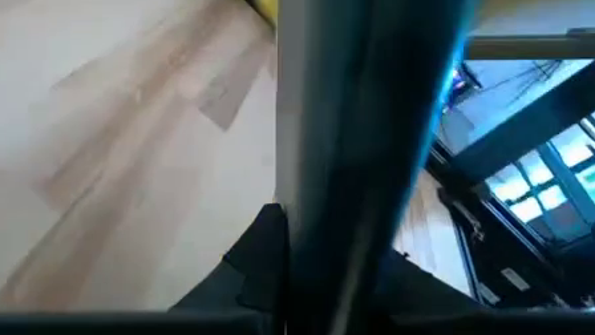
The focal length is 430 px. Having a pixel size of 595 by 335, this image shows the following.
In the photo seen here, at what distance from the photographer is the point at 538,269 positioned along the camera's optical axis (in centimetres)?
56.3

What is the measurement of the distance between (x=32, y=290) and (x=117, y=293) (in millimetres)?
33

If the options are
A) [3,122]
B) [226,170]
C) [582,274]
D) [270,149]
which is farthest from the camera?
[582,274]

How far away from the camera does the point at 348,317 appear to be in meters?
0.06

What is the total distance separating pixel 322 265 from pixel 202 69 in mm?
280

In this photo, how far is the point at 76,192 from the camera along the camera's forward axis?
183 millimetres

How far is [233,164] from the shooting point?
0.910 feet

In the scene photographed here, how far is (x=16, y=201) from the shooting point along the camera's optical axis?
0.16m

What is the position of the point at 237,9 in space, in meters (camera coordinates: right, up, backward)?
(-0.063, 0.162, -0.434)

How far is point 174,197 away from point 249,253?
15.7 centimetres

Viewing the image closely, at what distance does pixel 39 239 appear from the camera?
159 mm

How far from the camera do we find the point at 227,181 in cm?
26.2

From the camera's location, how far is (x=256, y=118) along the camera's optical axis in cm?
33.3

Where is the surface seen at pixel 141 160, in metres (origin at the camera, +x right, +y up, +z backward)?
(-0.082, 0.004, -0.221)

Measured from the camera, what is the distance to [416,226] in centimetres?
42.1

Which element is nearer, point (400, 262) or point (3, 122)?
point (400, 262)

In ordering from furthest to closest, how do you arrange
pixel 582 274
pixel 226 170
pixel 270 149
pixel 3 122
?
pixel 582 274, pixel 270 149, pixel 226 170, pixel 3 122

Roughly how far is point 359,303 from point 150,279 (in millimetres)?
146

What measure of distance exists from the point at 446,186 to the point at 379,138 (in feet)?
1.72

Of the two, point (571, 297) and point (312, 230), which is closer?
point (312, 230)

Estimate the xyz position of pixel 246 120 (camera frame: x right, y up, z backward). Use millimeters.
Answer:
(-39, 35, -320)

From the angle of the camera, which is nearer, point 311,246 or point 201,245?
point 311,246

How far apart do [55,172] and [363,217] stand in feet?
0.56
